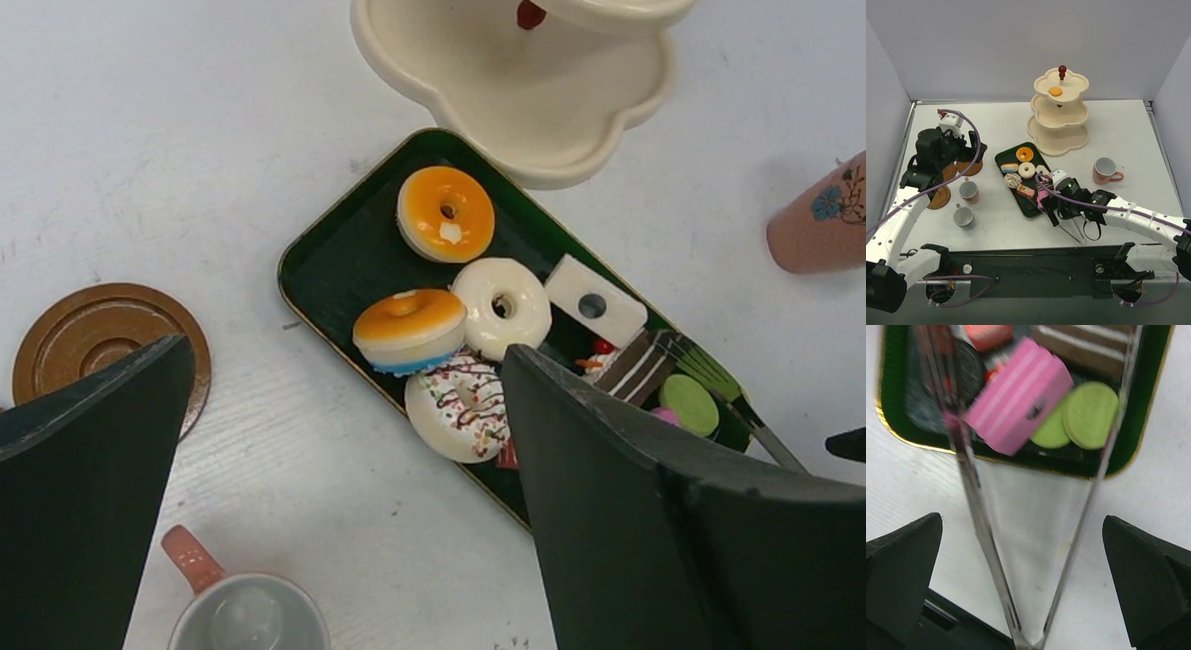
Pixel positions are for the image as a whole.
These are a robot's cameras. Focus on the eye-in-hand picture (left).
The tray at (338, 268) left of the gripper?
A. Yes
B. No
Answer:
A. Yes
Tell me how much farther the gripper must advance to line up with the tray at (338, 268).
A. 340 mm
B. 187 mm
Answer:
B. 187 mm
